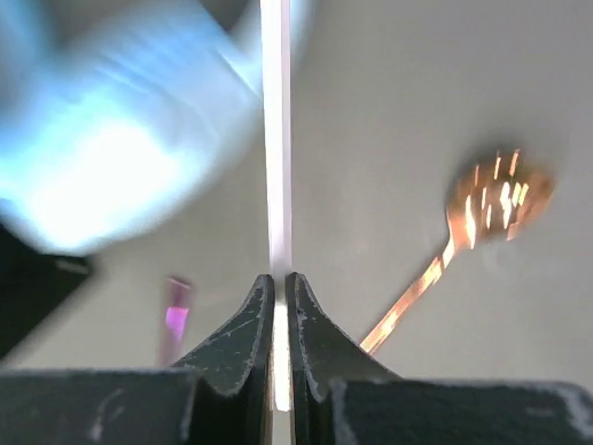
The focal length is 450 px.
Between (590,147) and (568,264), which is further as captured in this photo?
(568,264)

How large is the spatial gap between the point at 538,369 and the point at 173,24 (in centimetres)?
27.3

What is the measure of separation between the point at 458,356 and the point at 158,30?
0.242m

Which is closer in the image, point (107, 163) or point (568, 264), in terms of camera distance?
point (107, 163)

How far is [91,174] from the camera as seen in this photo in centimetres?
16.8

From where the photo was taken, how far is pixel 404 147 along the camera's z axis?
0.763ft

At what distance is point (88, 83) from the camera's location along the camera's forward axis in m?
0.154

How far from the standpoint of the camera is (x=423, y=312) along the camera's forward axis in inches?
10.55

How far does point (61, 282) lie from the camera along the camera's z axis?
0.258 metres

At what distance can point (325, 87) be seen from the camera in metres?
0.228

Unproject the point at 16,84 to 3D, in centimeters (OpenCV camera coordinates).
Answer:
(-12.0, -5.9, 19.0)

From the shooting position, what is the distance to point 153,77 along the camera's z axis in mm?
152

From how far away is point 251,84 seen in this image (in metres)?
0.173

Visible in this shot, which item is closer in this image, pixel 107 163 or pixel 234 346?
pixel 234 346

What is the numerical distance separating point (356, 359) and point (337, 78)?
6.87 inches

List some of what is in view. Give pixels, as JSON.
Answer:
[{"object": "thin white stick", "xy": [275, 116]}]

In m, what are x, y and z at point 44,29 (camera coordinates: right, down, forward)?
(-0.123, -0.094, 0.215)

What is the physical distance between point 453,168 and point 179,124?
0.144 meters
